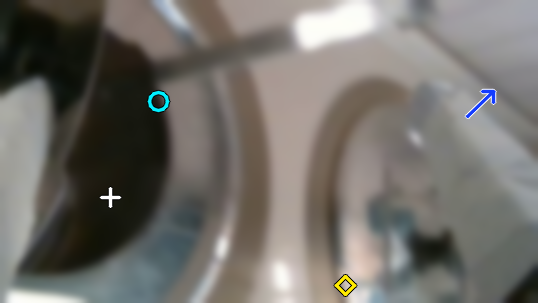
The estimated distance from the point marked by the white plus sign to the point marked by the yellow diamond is 0.21 m.
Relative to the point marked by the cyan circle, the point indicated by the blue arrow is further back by 0.36 m.
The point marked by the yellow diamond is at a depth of 0.37 m.
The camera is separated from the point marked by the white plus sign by 0.24 m.
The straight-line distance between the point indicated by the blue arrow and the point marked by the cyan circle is 0.50 m.
